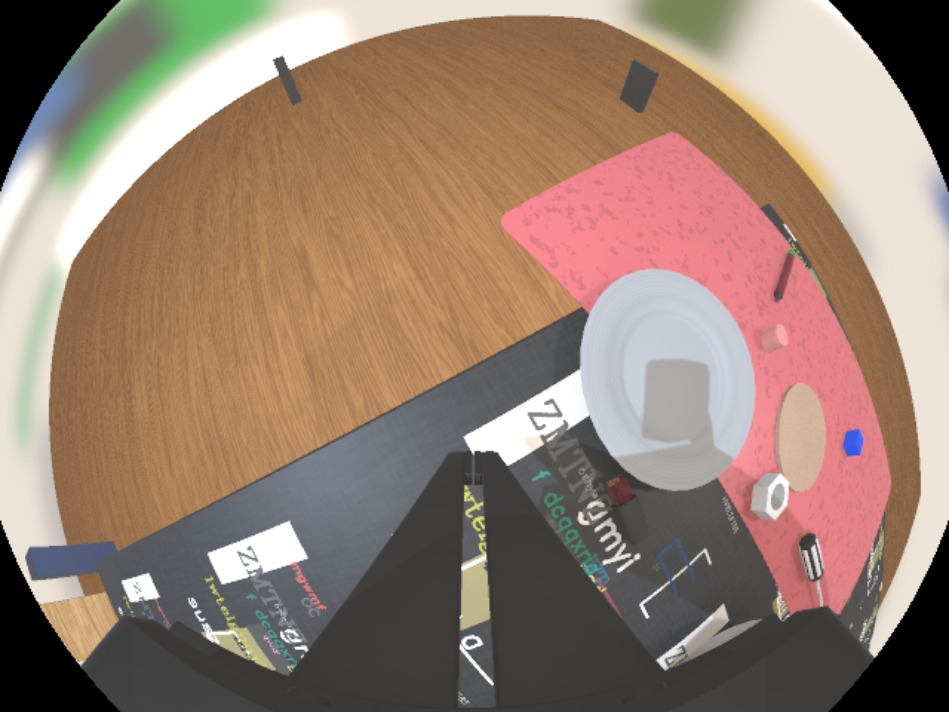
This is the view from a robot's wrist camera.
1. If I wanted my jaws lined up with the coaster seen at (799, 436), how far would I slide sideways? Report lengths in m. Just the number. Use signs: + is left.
-0.288
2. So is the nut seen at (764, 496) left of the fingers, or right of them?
right
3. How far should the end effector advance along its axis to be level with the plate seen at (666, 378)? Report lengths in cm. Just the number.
6.7
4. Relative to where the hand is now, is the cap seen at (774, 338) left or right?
right
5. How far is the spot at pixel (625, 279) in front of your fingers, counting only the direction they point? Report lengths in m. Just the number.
0.087
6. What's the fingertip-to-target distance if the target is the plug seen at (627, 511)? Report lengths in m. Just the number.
0.108
